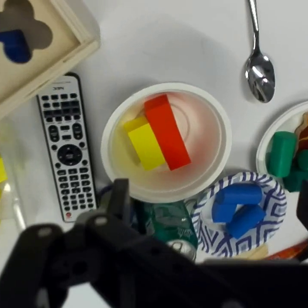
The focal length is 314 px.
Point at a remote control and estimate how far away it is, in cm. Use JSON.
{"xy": [70, 154], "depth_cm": 38.8}
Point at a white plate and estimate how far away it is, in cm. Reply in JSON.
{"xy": [286, 124], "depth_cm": 43.7}
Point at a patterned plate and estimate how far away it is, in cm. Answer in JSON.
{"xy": [275, 209], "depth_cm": 47.7}
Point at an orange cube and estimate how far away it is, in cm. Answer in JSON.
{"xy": [166, 133], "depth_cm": 37.9}
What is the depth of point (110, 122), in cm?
34.0
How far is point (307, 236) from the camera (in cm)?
55.2
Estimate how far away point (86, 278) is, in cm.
11.6
